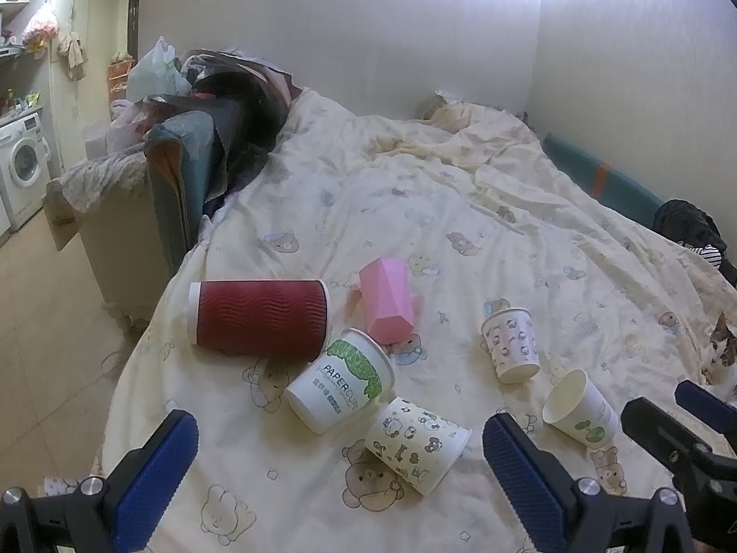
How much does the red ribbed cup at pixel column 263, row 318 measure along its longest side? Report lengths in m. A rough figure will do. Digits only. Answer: 0.13
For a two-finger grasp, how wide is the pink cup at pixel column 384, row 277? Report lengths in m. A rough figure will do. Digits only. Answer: 0.05
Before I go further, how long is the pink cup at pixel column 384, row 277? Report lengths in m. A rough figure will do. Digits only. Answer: 0.11
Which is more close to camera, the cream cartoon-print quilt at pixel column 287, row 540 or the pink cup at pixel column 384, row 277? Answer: cream cartoon-print quilt
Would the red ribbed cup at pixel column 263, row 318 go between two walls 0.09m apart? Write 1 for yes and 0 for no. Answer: 1
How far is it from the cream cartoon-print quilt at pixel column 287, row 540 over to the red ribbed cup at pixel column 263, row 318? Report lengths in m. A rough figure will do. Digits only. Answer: 0.19
